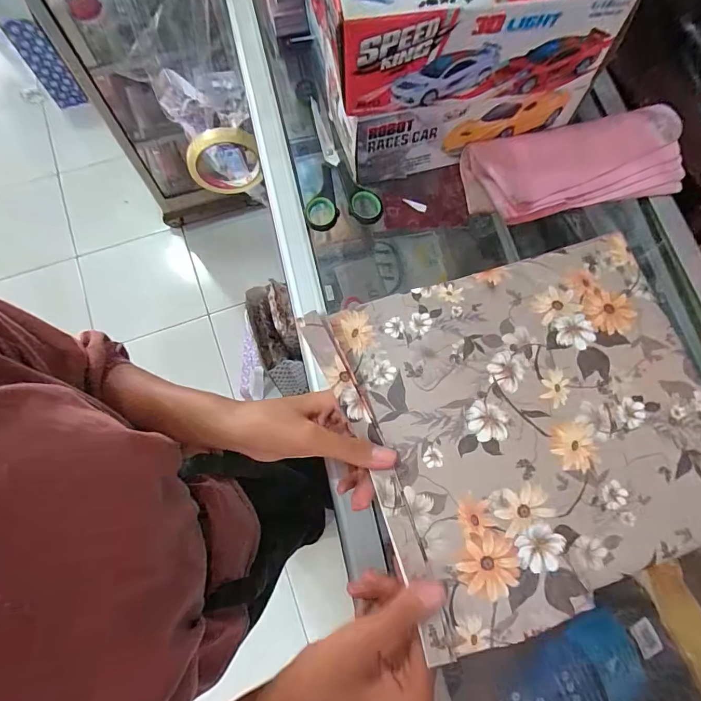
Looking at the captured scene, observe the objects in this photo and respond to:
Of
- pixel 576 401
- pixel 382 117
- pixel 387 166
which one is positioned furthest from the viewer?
pixel 387 166

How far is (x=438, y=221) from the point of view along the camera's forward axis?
650mm

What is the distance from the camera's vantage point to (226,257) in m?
1.605

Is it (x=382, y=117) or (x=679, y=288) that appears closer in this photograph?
(x=382, y=117)

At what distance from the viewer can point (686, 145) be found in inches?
25.47

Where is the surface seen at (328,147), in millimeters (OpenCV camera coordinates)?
(-20, -199, 410)

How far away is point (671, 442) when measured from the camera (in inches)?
9.89

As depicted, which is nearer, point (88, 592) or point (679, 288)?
point (88, 592)

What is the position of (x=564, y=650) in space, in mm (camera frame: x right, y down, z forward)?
(216, 303, 388)

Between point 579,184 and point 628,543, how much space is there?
0.323 meters

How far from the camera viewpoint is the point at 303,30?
1.501 ft

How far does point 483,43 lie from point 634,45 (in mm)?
595

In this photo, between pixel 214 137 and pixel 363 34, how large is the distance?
0.861 feet

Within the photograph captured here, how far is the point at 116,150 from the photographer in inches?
63.05

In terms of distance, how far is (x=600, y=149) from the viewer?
1.306 ft

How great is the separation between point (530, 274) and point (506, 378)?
8.3cm

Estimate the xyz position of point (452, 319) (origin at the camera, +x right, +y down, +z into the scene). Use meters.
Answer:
(0.070, -0.021, 0.277)

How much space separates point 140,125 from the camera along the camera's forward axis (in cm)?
112.4

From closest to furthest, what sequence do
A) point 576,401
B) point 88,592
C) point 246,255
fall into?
1. point 88,592
2. point 576,401
3. point 246,255

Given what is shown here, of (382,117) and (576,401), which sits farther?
(382,117)

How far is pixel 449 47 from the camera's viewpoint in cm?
29.6

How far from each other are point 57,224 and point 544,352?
5.710 feet

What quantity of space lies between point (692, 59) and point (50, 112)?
1.909 metres
